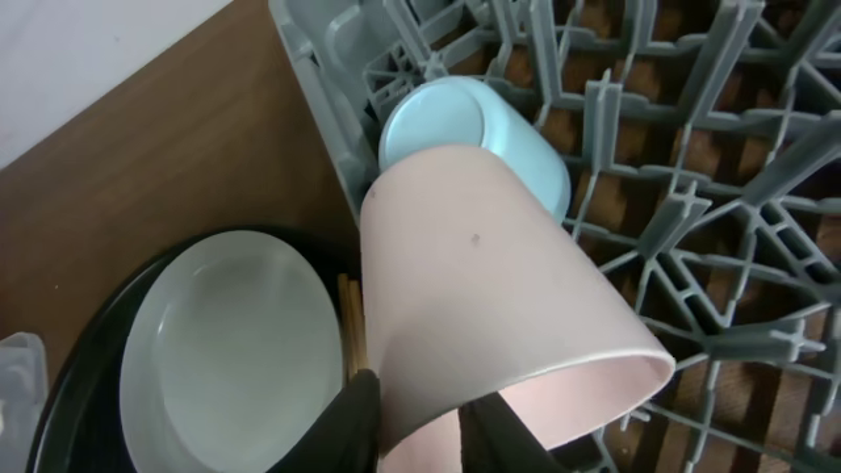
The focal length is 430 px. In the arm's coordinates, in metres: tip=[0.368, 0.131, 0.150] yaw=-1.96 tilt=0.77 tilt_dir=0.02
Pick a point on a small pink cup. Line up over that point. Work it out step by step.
Small pink cup: at (486, 289)
Spot straight below the gripper: (415, 391)
Offset right in the picture ≈ 0.017 m
Offset up in the picture ≈ 0.022 m
Picture right, in the arm's axes = (cos(yaw), sin(yaw)) = (cos(-1.96), sin(-1.96)) = (-0.379, -0.925)
Picture up, in the arm's axes = (-sin(yaw), cos(yaw)) = (0.925, -0.379)
Move = offset right × picture right + offset up × picture up = 0.017 × (-0.379, -0.925) + 0.022 × (0.925, -0.379) = (0.014, -0.024) m
New position = tip + move = (0.368, 0.131) + (0.014, -0.024) = (0.382, 0.107) m
Distance to move = √(0.014² + (-0.024)²) = 0.028 m
Lined up before moving (within 0.02 m)? 0.028 ≥ 0.02, so no
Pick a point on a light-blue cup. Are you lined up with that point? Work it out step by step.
Light-blue cup: at (459, 132)
Spot straight below the gripper: (415, 391)
Offset right in the picture ≈ -0.004 m
Offset up in the picture ≈ 0.094 m
Picture right, in the arm's axes = (cos(yaw), sin(yaw)) = (cos(-1.96), sin(-1.96)) = (-0.379, -0.925)
Picture up, in the arm's axes = (-sin(yaw), cos(yaw)) = (0.925, -0.379)
Move = offset right × picture right + offset up × picture up = -0.004 × (-0.379, -0.925) + 0.094 × (0.925, -0.379) = (0.088, -0.032) m
New position = tip + move = (0.368, 0.131) + (0.088, -0.032) = (0.456, 0.099) m
Distance to move = √(0.088² + (-0.032)²) = 0.094 m
Lined up (within 0.02 m)? 0.094 ≥ 0.02, so no
